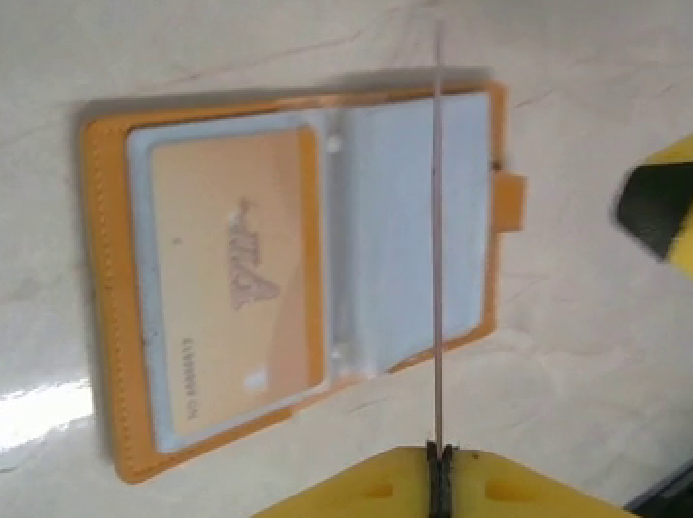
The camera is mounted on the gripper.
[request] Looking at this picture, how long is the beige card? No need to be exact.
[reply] roughly 9 cm
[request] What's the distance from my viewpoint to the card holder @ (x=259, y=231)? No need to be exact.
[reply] roughly 23 cm
